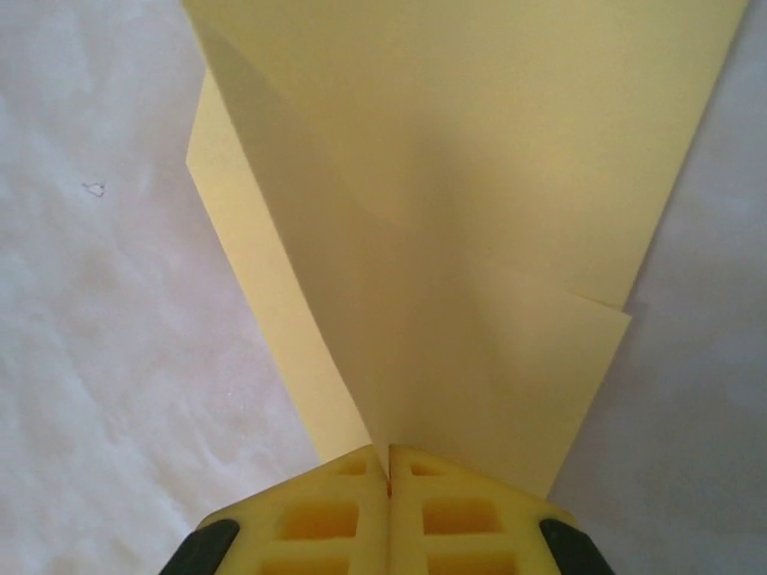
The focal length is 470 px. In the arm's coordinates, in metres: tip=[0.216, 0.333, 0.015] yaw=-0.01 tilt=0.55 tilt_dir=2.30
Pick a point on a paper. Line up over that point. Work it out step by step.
Paper: at (547, 114)
Where the gripper would land: (397, 459)
Gap right in the image ≈ 0.029 m
Gap up in the image ≈ 0.066 m
Image right, in the arm's axes = (cos(yaw), sin(yaw)) = (cos(-0.01), sin(-0.01)) = (1.000, -0.010)
Image up, in the arm's axes = (-sin(yaw), cos(yaw)) = (0.010, 1.000)
Move = gap right × image right + gap up × image up = 0.029 × (1.000, -0.010) + 0.066 × (0.010, 1.000) = (0.030, 0.066) m
Goal = tip + move = (0.216, 0.333) + (0.030, 0.066) = (0.246, 0.399) m
Distance to move = √(0.030² + 0.066²) = 0.072 m
Already lined up (within 0.02 m)? 0.072 ≥ 0.02, so no
